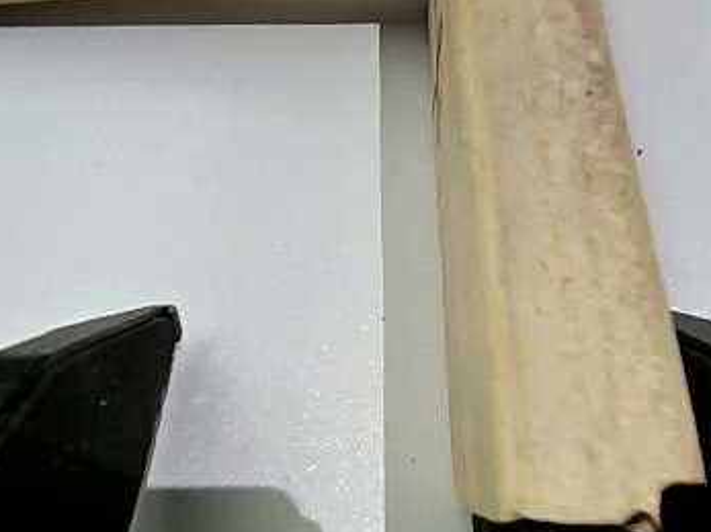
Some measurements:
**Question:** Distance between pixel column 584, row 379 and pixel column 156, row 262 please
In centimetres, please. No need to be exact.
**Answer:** The Euclidean distance from pixel column 584, row 379 to pixel column 156, row 262 measures 7 cm.

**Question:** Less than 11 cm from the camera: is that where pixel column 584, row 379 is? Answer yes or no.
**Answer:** Yes.

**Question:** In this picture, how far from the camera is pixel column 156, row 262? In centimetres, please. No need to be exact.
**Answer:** Pixel column 156, row 262 has a depth from the camera of 11 cm.

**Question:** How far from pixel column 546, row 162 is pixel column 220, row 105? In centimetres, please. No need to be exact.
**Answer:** The distance separating pixel column 220, row 105 and pixel column 546, row 162 is roughly 7 cm.

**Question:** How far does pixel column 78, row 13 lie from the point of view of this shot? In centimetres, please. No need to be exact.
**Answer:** The camera is separated from pixel column 78, row 13 by 14 cm.

